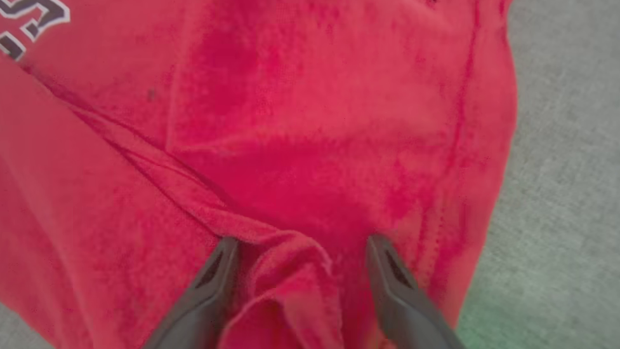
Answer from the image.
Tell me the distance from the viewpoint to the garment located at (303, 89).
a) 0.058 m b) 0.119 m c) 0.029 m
b
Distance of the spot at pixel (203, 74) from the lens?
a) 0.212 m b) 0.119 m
b
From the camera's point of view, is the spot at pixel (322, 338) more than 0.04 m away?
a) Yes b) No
a
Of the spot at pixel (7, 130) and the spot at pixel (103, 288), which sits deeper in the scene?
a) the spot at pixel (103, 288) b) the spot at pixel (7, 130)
b
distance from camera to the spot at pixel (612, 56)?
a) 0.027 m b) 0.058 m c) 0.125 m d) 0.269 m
c
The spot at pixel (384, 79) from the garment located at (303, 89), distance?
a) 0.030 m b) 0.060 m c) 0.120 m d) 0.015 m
a
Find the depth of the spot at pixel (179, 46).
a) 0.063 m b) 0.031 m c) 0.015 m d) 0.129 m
d
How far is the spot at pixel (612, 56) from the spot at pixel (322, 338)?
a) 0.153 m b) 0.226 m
a
